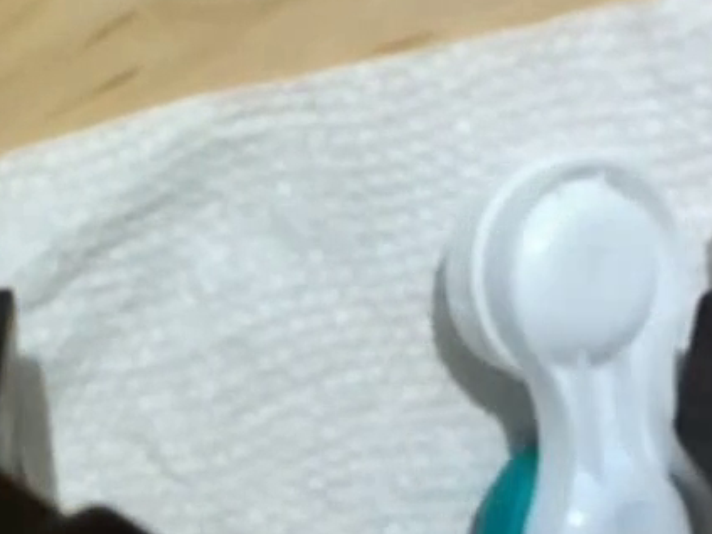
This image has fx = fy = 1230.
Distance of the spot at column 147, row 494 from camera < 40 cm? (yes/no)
yes

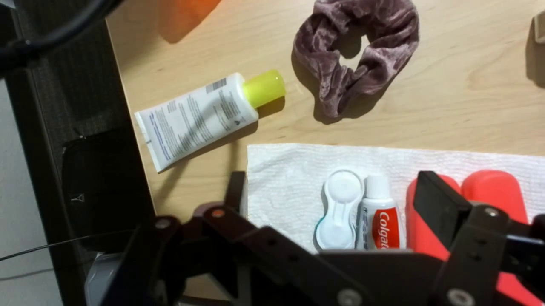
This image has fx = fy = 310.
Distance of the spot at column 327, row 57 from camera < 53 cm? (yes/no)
yes

